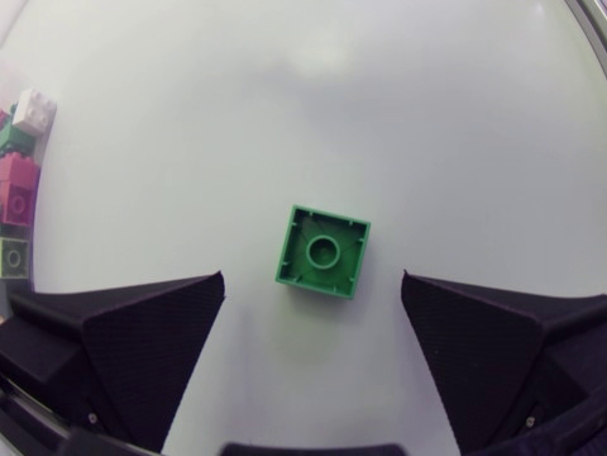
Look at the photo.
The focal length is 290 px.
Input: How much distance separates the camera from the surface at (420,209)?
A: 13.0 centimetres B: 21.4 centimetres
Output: A
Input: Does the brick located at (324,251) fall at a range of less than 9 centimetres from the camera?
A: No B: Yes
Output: A
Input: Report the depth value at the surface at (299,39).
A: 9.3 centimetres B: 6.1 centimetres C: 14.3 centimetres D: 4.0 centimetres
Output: C
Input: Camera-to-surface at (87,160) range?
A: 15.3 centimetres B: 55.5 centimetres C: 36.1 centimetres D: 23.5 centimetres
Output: A
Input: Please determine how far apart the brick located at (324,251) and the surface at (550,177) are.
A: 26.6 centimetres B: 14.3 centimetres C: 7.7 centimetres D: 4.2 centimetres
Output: B
